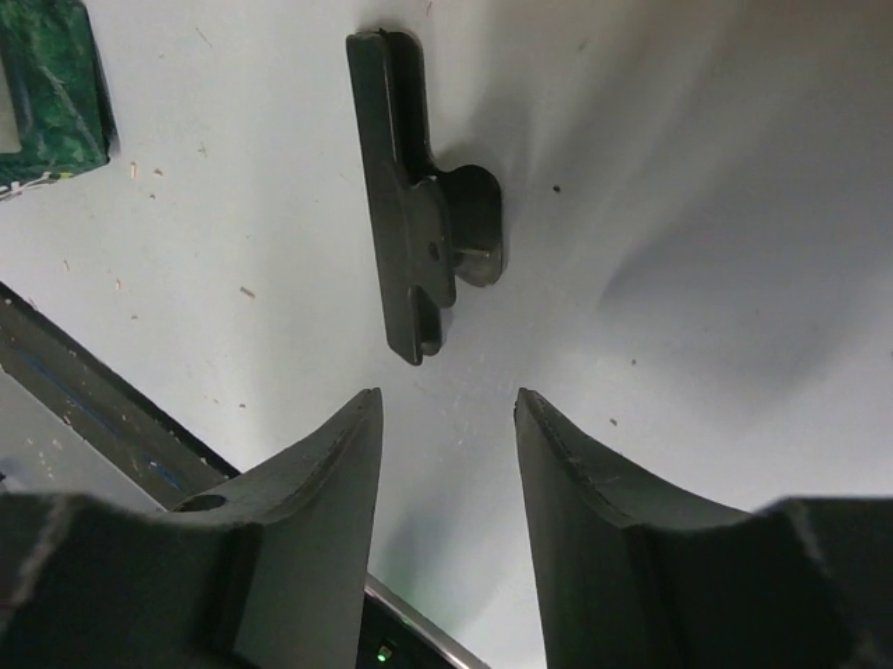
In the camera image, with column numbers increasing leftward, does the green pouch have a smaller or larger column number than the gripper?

Larger.

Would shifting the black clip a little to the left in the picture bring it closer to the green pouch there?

Yes.

